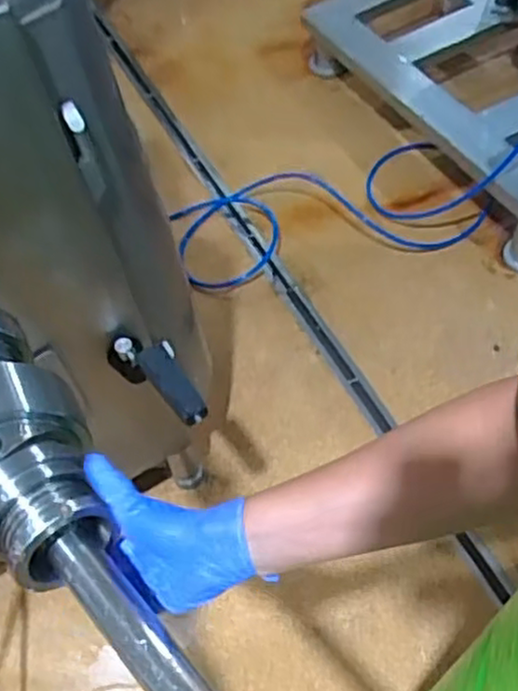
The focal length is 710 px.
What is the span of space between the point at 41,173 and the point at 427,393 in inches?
42.30

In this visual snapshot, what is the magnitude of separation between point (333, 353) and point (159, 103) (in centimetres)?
122.0

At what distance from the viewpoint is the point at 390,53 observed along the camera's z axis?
2.379 m

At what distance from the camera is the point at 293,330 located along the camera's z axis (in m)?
1.965

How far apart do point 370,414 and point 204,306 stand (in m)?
0.562

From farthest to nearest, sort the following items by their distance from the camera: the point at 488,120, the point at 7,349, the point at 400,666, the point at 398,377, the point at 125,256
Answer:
the point at 488,120
the point at 398,377
the point at 400,666
the point at 125,256
the point at 7,349

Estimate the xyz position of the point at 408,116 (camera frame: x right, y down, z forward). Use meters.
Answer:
(0.471, -0.690, 2.374)

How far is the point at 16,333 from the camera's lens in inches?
25.57

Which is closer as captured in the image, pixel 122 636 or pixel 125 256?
pixel 122 636

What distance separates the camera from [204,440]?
1.794m

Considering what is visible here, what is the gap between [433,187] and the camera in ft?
7.064

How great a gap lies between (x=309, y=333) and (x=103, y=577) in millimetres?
1469

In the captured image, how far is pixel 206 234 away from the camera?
90.69 inches

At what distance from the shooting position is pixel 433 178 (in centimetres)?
217.5

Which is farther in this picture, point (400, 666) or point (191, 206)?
point (191, 206)

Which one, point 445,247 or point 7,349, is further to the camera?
point 445,247

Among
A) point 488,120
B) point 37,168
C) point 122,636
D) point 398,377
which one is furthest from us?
point 488,120

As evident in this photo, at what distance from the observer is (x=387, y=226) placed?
2.125 metres

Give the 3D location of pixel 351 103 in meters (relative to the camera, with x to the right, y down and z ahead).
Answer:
(0.302, -0.744, 2.452)

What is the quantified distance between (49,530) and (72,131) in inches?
25.21

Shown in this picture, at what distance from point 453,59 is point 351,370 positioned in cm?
113.3

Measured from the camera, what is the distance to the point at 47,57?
0.950 meters

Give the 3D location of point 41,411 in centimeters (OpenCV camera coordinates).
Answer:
(-16.8, 5.4, 56.1)
